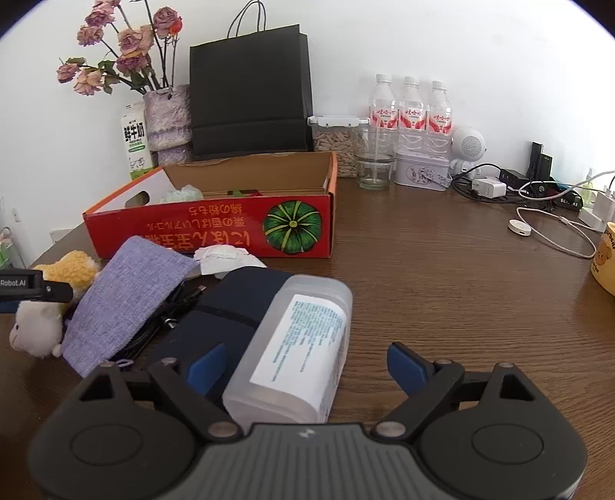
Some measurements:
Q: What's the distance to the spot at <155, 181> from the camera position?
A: 44.6 centimetres
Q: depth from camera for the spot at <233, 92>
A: 47.7 centimetres
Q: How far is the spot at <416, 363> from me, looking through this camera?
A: 10.7 centimetres
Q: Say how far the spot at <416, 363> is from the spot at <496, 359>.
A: 12.6 centimetres
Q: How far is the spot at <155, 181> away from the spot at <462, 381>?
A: 53.5 centimetres
